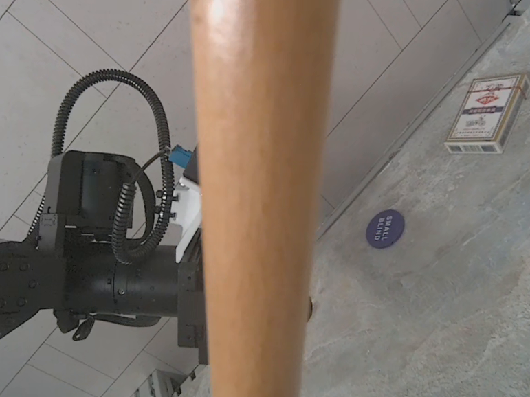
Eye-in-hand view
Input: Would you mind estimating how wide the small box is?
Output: Approximately 5.6 centimetres.
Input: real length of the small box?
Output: Approximately 9.2 centimetres.
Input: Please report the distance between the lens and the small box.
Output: Approximately 52.6 centimetres.
